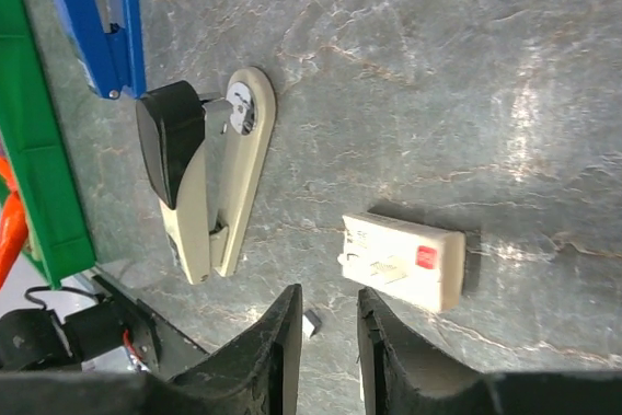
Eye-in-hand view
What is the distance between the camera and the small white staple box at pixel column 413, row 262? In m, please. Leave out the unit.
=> 0.173
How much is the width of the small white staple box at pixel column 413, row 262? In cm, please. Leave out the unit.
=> 3.2
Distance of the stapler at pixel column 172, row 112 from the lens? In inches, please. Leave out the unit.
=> 7.8
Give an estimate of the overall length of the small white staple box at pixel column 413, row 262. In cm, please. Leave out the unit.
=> 5.4
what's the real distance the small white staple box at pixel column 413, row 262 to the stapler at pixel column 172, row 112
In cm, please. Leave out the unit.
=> 12.9
